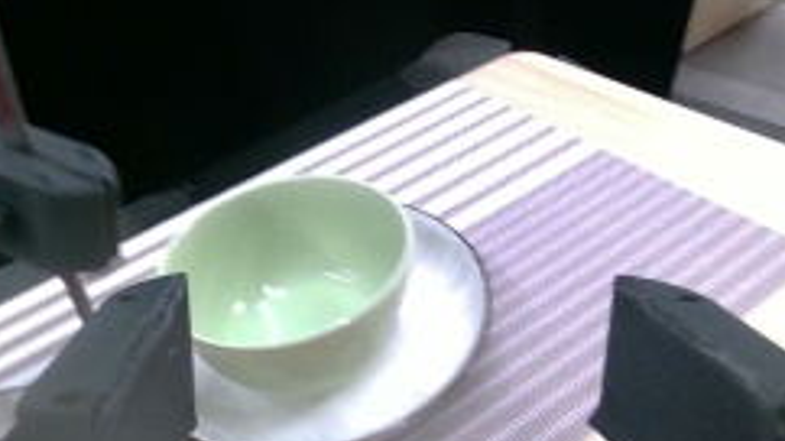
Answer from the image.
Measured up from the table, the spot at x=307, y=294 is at 1.8 centimeters.
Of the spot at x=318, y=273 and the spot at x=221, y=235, the spot at x=318, y=273 is lower.
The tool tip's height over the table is 19.6 centimeters.
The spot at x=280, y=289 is 2.1 centimeters above the table.
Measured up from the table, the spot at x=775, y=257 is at 0.0 centimeters.
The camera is 27.6 centimeters above the table.
